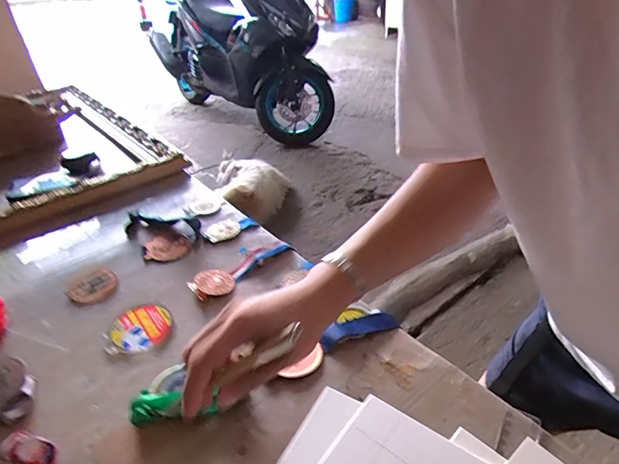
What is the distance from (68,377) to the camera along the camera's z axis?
46.0 cm

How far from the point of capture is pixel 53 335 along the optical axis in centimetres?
51.8

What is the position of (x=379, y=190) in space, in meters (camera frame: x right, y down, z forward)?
(0.377, -0.224, 2.294)

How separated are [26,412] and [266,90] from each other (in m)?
2.512

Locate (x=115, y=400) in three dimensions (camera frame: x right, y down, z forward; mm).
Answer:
(-198, 172, 434)

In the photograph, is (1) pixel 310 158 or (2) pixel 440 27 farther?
(1) pixel 310 158

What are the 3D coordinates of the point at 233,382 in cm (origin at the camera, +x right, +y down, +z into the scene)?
(-6.0, 11.9, 33.6)

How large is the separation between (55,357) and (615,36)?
57.2 cm

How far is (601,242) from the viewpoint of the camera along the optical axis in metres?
0.258

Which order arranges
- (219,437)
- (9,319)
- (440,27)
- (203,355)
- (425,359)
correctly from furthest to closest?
(9,319) → (425,359) → (219,437) → (203,355) → (440,27)

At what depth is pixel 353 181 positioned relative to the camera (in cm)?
239.6

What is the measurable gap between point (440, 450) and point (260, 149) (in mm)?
2521

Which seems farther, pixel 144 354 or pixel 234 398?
pixel 144 354

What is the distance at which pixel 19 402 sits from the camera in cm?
42.8

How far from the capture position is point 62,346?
502mm

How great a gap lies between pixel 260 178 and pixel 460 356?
122.3cm

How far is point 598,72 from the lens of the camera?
222 mm

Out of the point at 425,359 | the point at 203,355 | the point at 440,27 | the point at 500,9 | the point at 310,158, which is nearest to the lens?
the point at 500,9

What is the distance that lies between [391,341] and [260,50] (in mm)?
2620

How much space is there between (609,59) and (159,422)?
0.447m

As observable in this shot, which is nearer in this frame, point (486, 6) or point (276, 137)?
point (486, 6)

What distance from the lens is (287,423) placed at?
39.9 cm

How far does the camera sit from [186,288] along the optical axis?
57.1cm
